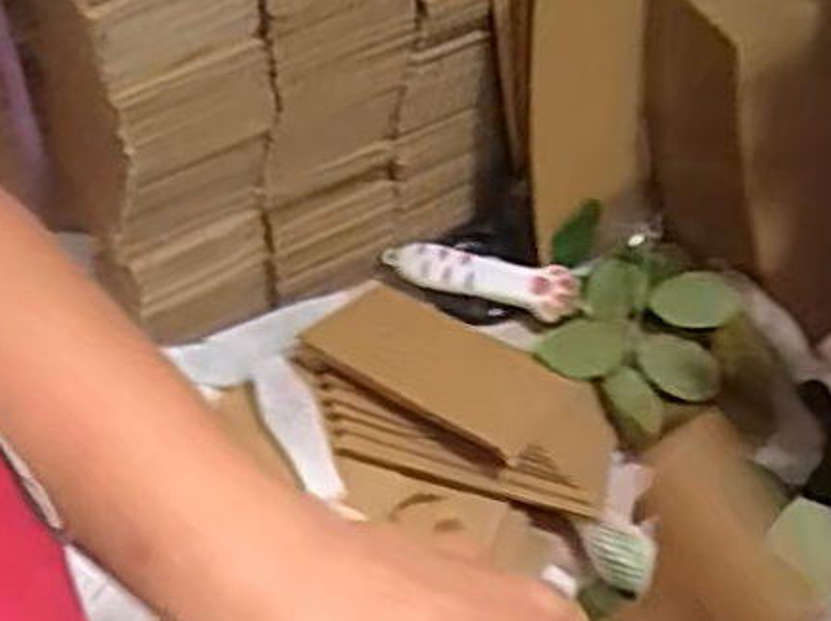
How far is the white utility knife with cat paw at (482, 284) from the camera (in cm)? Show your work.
Endpoints: (383, 259), (579, 296)
Real size ~ 12.0 cm
Apparent size = sqrt((579 - 383)**2 + (296 - 259)**2) = 199 px
Focal length ~ 1140 px
Depth = focal length * real size / apparent size = 1140 * 12.0 / 199 = 68.7 cm
